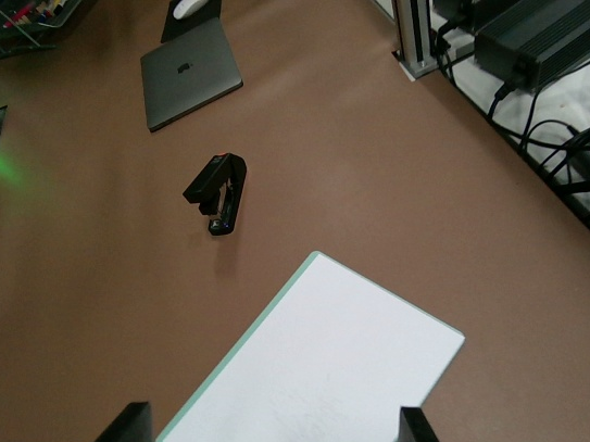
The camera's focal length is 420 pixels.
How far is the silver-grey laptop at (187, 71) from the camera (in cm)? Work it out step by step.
Physical span ≈ 21.1 cm
Opposite edges: (144, 94), (230, 50)
Span in pixels = √((230 - 144)² + (94 - 50)²) = 97 px
Depth = focal length · physical span / span in pixels = 420 · 21.1 / 97 = 91.4 cm
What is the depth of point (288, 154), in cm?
67.8
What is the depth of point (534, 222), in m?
0.485
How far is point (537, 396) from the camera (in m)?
0.394
